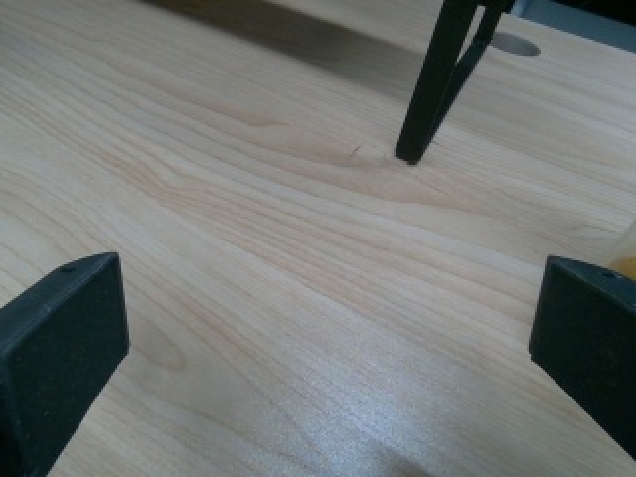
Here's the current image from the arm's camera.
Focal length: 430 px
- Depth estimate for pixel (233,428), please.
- Around 134 millimetres.
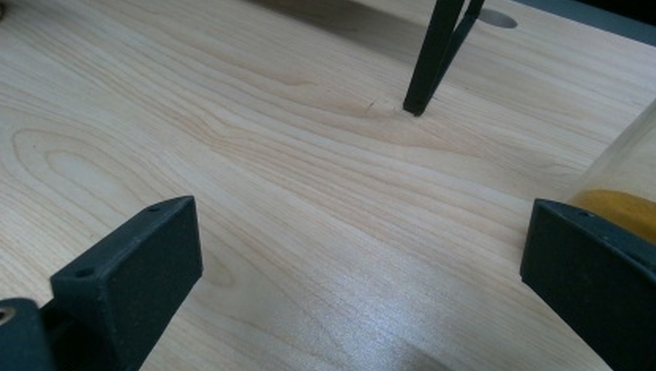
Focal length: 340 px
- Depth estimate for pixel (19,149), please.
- Around 176 millimetres.
